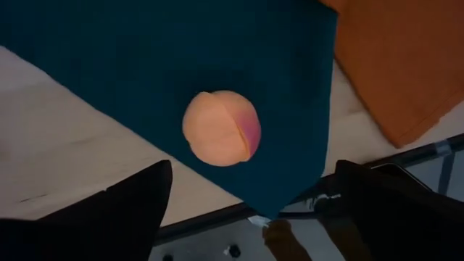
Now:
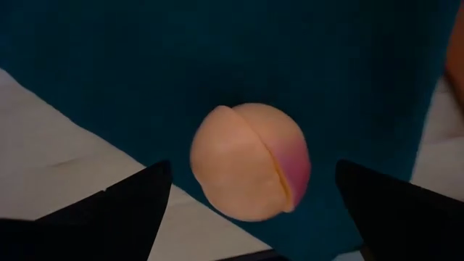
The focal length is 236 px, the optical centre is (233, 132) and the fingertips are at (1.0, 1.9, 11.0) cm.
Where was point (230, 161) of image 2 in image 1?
[209, 122]
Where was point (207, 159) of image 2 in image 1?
[195, 122]
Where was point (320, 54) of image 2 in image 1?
[261, 60]
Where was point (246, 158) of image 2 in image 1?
[218, 121]
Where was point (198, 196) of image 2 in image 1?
[185, 160]
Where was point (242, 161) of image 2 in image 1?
[216, 123]
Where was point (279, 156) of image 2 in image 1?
[239, 120]
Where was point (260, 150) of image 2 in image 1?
[227, 117]
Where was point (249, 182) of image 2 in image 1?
[220, 136]
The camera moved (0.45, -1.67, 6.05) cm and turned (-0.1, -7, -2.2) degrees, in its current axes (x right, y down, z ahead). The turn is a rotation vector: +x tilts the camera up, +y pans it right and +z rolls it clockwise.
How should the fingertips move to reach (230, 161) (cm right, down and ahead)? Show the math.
In image 1: (209, 122)
Lens distortion: small
With the camera's turn undone = (209, 122) rotated by (0.1, 7, 2.2) degrees = (238, 121)
Shift in y = 121 − 161 = -40 px
Pixels from centre = 121 − 132 = -11 px
Depth = (focal length × move down − pixels from centre × move ahead) / shift = (236 × (-1.67) − (-11) × 6.05) / (-40) = (-394.12 − (-66.55)) / (-40) = -327.57 / (-40) = 8.2 cm
Right of the camera = (x − centre x) × depth / focal length = (230 − 233) × 8.2 / 236 = -0.1 cm
Down from the camera = (y − centre y) × depth / focal length = (161 − 132) × 8.2 / 236 = 1.0 cm
From the fingertips = (right, down, depth) − fingertips = (-0.1, 1.0, 8.2) − (1.0, 1.9, 11.0) = (-1.1, -0.9, -2.8) cm
Between the fingers? no
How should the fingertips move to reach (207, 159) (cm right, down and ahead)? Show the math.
In image 1: (195, 122)
Lens distortion: small
With the camera's turn undone = (195, 122) rotated by (0.1, 7, 2.2) degrees = (225, 121)
Shift in y = 121 − 159 = -38 px
Pixels from centre = 121 − 132 = -11 px
Depth = (focal length × move down − pixels from centre × move ahead) / shift = (236 × (-1.67) − (-11) × 6.05) / (-38) = (-394.12 − (-66.55)) / (-38) = -327.57 / (-38) = 8.6 cm
Right of the camera = (x − centre x) × depth / focal length = (207 − 233) × 8.6 / 236 = -0.9 cm
Down from the camera = (y − centre y) × depth / focal length = (159 − 132) × 8.6 / 236 = 1.0 cm
From the fingertips = (right, down, depth) − fingertips = (-0.9, 1.0, 8.6) − (1.0, 1.9, 11.0) = (-1.9, -0.9, -2.4) cm
Between the fingers? maybe
